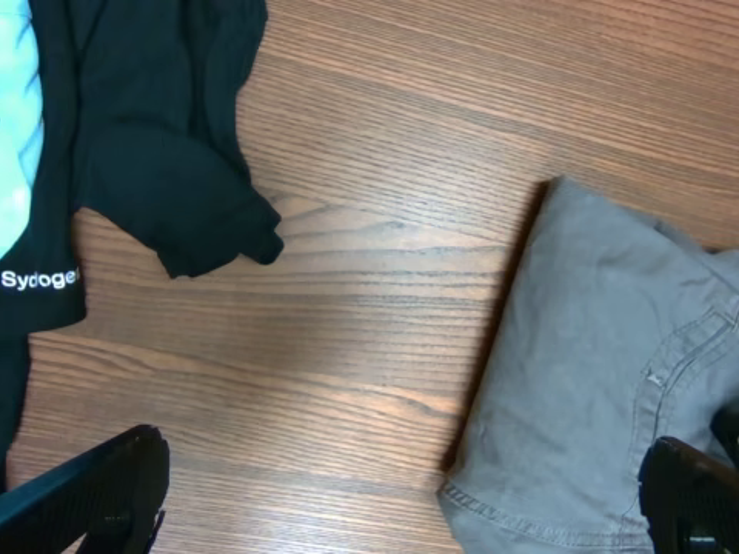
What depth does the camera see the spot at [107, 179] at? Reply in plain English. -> In this image, the depth of the spot at [107, 179] is roughly 32.2 centimetres.
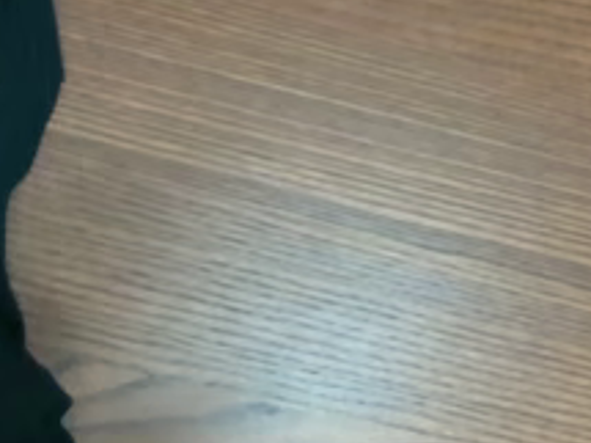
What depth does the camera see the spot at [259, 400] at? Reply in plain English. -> In this image, the depth of the spot at [259, 400] is roughly 37.4 centimetres.
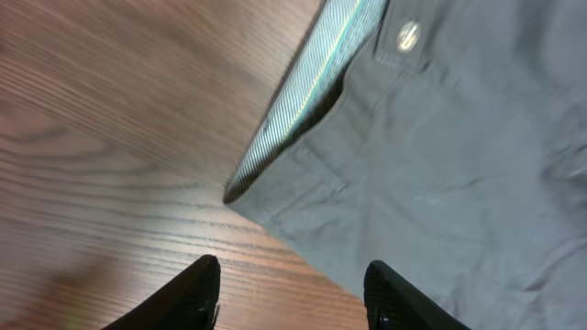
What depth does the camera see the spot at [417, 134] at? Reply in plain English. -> In this image, the depth of the spot at [417, 134] is roughly 25.3 centimetres.
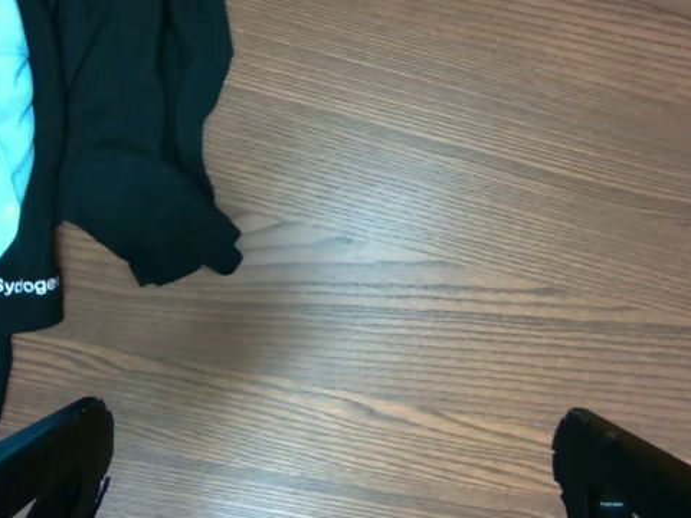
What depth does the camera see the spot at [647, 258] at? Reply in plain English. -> In this image, the depth of the spot at [647, 258] is roughly 40.9 centimetres.
